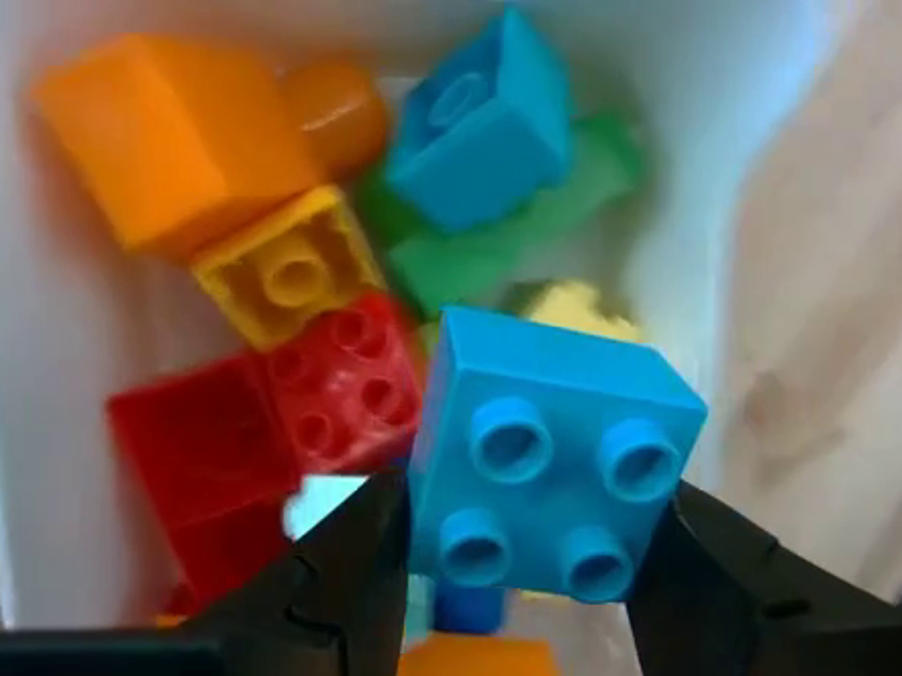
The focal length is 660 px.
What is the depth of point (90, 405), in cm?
12.9
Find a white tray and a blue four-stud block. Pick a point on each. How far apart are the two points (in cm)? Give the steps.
White tray: at (23, 429), depth ≈ 10.5 cm
Blue four-stud block: at (552, 460), depth ≈ 8.3 cm
Gap across the image ≈ 8.1 cm
Depth gap = 10.5 - 8.3 = 2.2 cm
Total distance = √(gap across the image² + depth gap²) = √(8.1² + 2.2²) = 8.4 cm
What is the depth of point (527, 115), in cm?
11.9
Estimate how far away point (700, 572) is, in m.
0.071
